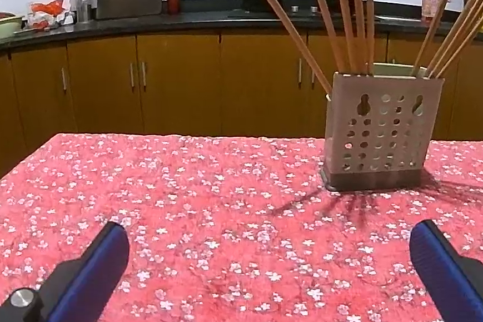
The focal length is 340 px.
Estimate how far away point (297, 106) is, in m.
1.575
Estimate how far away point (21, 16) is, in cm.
180.5
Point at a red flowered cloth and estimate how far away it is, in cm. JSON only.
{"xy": [270, 316], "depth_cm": 23.1}
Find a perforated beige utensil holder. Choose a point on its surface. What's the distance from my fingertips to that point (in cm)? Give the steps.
Where the fingertips would meet: at (269, 220), depth ≈ 13.1 cm
Perforated beige utensil holder: at (381, 118), depth ≈ 37.3 cm
Ahead = object depth - fingertip depth = 37.3 - 13.1 = 24.2 cm
Right of the fingertips ≈ 12.6 cm
Down from the fingertips ≈ -4.9 cm
Straight-line distance = √(ahead² + right² + down²) = √(24.2² + 12.6² + (-4.9)²) = 27.7 cm
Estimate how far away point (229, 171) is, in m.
0.449
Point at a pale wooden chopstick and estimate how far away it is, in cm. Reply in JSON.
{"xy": [300, 43], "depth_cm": 32.9}
